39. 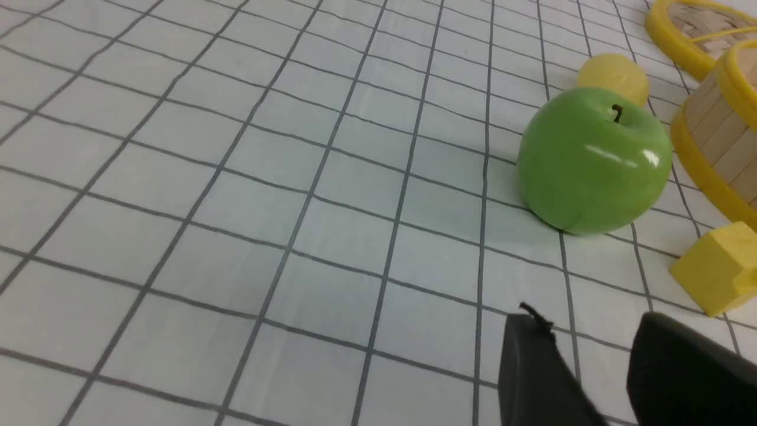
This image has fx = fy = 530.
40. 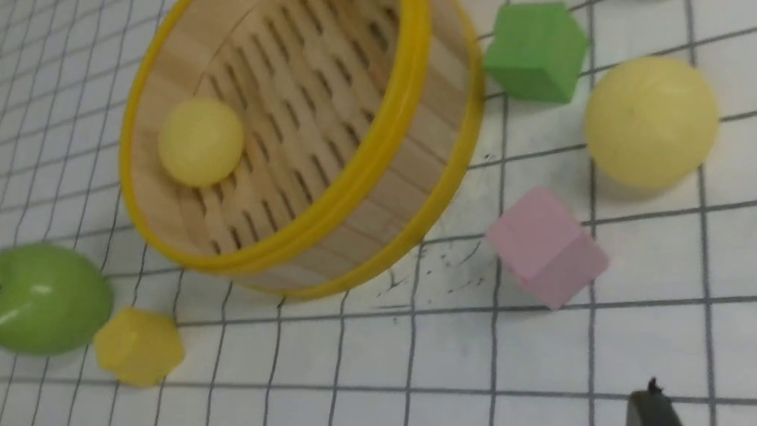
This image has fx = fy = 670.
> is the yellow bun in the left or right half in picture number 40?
right
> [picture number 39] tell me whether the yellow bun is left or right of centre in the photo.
right
